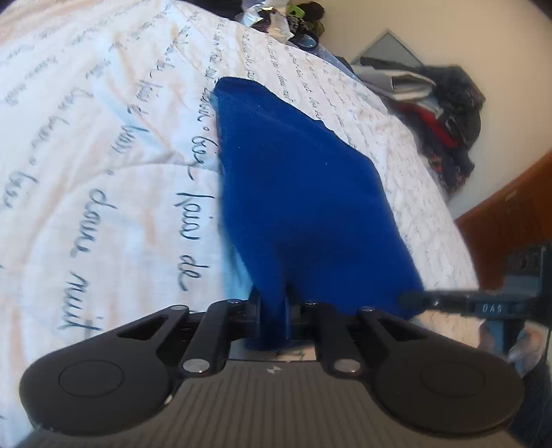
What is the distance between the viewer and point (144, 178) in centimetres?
15.6

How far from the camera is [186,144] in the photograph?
0.191 m

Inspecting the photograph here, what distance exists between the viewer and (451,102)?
4.244 feet

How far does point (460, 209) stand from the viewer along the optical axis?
1.826m

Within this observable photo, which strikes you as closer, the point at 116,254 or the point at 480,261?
the point at 116,254

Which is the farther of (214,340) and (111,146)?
(111,146)

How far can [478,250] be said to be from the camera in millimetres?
1751

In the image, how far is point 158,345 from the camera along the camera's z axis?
6.5cm

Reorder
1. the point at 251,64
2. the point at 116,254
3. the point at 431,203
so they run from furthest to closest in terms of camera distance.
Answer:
the point at 431,203 → the point at 251,64 → the point at 116,254

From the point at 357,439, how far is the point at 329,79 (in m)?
0.746

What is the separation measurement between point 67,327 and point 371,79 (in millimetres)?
2014

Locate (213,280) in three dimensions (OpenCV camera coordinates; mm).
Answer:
(-35, 30, 151)

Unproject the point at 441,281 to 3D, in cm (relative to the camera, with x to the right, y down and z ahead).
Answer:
(29.3, 8.7, 36.6)

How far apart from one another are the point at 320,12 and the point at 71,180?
3067mm

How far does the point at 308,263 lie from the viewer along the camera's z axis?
7.11 inches

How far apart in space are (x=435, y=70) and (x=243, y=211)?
6.839 ft

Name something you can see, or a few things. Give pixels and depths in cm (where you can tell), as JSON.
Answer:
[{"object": "bed", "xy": [114, 145], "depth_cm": 15.3}, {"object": "blue garment", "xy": [304, 193]}]

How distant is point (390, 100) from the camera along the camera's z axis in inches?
57.69
